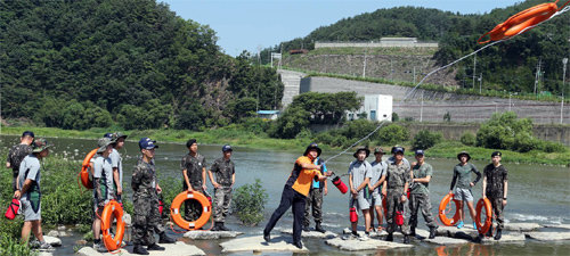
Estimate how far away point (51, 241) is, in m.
9.926
